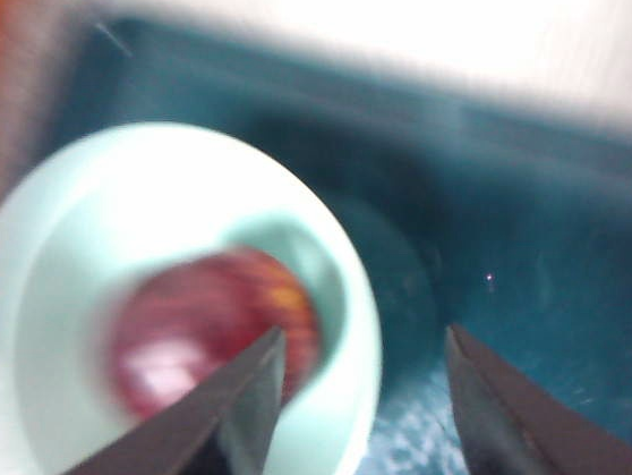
- Is the bowl at <70, 245> leftward or rightward of the gripper?
- Left.
- What forward advance puts the fingertips level with the plum at <207, 330>?
- 2.2cm.
- sideways offset the plum at <207, 330> vs gripper
- Left by 4.5cm.
- Looking at the image, how far left or right of the fingertips is the tray at <557, 269>?
- Right by 6.8cm.
- how far in front of the tool tip is the tray at <557, 269>, along the approach
- 5.7cm.
- Tell me whether the jaws would still fall short of the bowl at <70, 245> once pushed 9cm along their axis. Reply YES or NO.
- NO.
